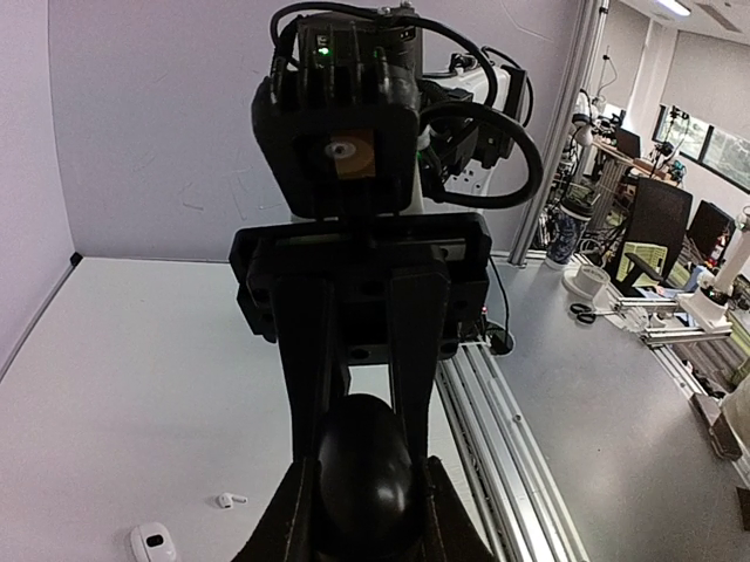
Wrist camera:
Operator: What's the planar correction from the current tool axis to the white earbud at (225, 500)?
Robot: 15.8 cm left, then 31.3 cm down
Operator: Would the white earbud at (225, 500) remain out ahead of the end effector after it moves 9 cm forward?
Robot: Yep
